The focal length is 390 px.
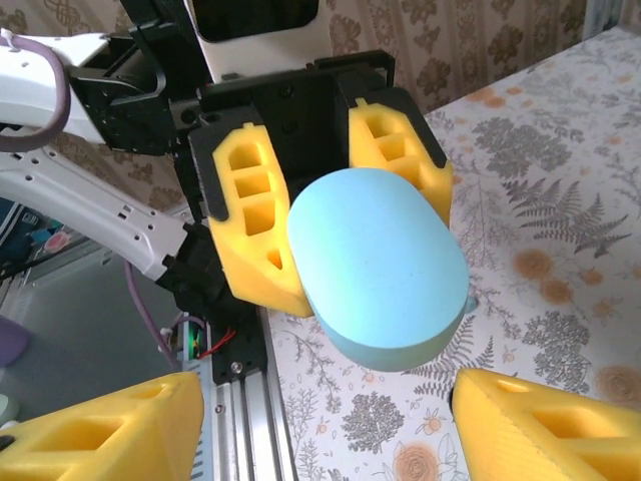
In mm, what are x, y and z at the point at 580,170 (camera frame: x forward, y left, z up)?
(499, -331, 89)

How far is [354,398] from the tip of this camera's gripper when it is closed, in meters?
0.350

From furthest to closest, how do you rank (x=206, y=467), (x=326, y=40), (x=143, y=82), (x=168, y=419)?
1. (x=206, y=467)
2. (x=143, y=82)
3. (x=326, y=40)
4. (x=168, y=419)

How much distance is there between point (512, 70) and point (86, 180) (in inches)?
29.92

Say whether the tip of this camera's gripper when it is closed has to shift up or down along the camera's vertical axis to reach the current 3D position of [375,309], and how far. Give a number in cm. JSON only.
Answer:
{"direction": "up", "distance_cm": 2.0}

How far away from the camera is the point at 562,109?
58.1 cm

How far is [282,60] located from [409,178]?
0.071 metres

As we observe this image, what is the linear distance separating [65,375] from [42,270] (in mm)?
328

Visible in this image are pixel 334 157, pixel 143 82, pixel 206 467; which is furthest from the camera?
pixel 206 467

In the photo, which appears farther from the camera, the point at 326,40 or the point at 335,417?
the point at 335,417

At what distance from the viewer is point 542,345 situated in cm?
38.4

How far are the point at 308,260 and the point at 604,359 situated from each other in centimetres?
38.3

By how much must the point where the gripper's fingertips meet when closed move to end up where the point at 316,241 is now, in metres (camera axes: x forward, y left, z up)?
(0.009, 0.003, 0.035)

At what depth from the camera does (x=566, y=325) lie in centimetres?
38.7

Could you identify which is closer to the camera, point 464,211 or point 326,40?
point 326,40

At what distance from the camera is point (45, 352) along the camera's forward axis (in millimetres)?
639

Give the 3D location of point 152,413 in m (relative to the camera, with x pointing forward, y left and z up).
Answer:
(0.071, 0.031, -0.032)

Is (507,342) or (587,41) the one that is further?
(587,41)

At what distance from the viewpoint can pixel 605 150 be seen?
506mm

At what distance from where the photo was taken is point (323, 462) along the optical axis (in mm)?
385

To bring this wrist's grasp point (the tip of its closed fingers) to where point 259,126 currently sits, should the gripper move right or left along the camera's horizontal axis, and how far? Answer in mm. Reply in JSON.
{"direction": "left", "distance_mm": 23}

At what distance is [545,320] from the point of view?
15.65 inches

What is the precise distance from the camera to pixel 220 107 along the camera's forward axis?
14.4 cm

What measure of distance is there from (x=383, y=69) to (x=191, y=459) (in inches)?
6.23

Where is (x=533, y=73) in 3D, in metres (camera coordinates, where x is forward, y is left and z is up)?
(0.661, -0.359, 0.284)

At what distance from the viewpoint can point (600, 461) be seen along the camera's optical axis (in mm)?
58

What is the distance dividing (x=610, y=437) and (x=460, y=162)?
566 millimetres
